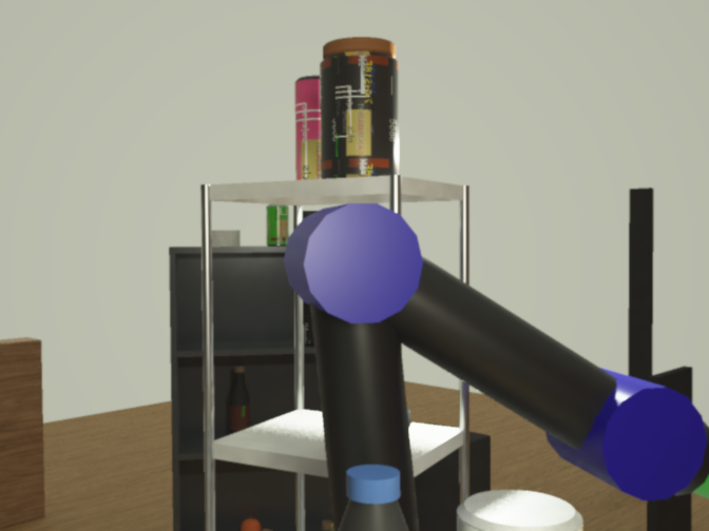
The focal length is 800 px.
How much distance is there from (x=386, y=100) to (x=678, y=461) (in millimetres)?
438

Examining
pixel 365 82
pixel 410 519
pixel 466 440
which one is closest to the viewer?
pixel 410 519

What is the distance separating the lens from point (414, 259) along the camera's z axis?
604mm

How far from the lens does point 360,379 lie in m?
0.614

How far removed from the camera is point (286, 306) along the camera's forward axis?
249.0 centimetres

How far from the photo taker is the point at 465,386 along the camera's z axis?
93.8 centimetres

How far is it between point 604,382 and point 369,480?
29.8cm

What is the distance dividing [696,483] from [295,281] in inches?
14.75

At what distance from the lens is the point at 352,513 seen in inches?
17.32

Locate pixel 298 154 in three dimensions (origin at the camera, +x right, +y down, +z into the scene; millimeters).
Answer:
(-68, -134, 958)

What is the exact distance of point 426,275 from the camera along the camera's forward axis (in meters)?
0.627

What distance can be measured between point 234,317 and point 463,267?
1614mm

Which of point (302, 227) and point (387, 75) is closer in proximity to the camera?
point (302, 227)

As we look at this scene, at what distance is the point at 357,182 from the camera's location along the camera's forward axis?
783 mm

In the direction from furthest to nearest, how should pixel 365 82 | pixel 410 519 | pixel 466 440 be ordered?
1. pixel 466 440
2. pixel 365 82
3. pixel 410 519

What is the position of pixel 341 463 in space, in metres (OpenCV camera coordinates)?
(-0.010, 0.156, 0.626)

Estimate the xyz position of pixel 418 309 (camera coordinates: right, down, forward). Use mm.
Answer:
(49, 34, 620)

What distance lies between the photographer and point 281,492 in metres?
2.508

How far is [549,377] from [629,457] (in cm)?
8.7

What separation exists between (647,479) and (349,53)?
19.28 inches

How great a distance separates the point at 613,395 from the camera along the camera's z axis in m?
0.649

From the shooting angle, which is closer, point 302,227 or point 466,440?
point 302,227
